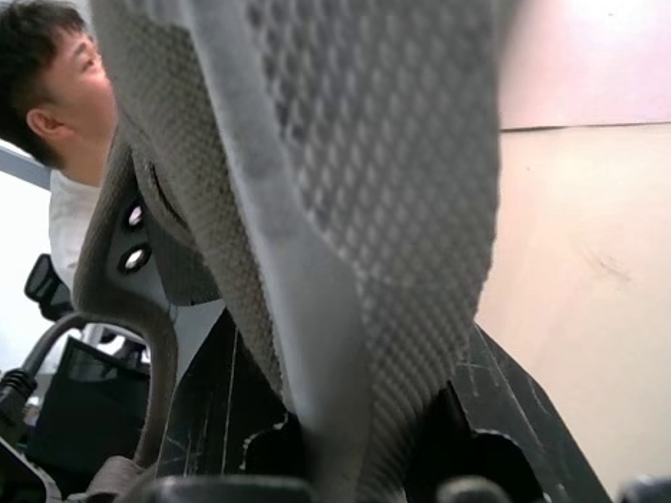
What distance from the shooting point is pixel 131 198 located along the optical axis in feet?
0.414

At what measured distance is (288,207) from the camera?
0.200ft

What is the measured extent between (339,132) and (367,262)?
0.015 metres

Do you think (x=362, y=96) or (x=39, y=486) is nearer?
(x=362, y=96)

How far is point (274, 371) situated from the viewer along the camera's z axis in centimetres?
7.0

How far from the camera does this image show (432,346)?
0.228ft

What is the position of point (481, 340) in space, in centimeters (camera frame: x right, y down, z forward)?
(2.0, 1.2, 7.9)

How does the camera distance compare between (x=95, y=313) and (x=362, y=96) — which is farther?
(x=95, y=313)

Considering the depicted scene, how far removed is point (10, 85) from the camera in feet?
2.748

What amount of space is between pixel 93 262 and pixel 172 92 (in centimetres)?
8.2

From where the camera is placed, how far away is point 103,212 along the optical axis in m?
0.129

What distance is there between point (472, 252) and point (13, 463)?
13.5 cm

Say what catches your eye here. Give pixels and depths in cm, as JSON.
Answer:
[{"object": "person", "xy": [30, 80], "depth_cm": 83.9}]

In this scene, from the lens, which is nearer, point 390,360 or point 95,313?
point 390,360

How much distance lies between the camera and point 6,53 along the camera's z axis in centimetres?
82.9

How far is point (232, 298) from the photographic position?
0.072 metres

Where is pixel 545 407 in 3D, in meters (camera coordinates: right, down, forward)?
(0.025, 0.019, 0.070)

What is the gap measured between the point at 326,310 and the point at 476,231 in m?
0.020
